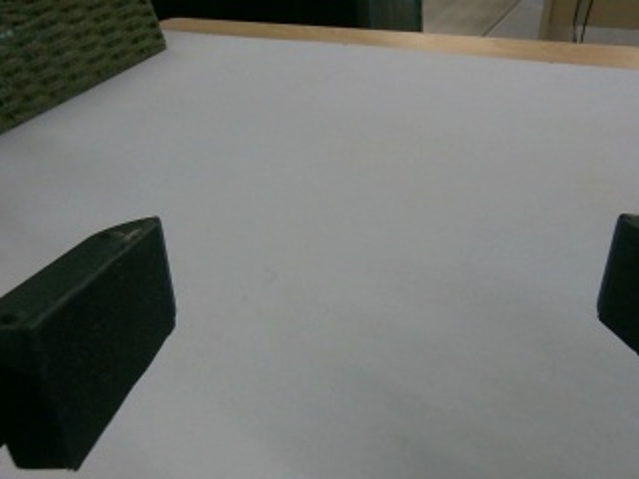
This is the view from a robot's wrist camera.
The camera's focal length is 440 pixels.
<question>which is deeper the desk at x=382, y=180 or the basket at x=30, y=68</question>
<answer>The basket</answer>
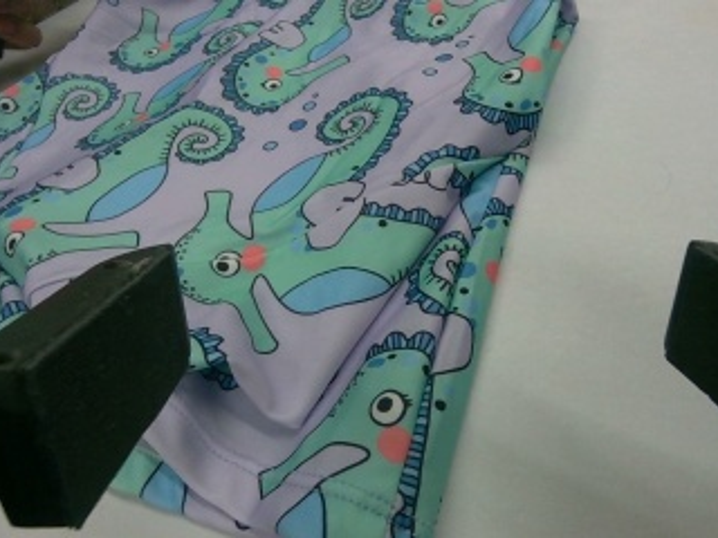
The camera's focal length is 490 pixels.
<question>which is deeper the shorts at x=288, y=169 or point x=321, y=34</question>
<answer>Point x=321, y=34</answer>
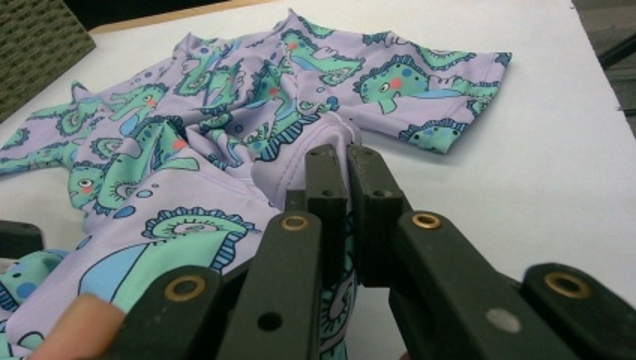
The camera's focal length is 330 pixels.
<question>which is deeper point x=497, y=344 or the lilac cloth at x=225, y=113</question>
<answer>The lilac cloth at x=225, y=113</answer>
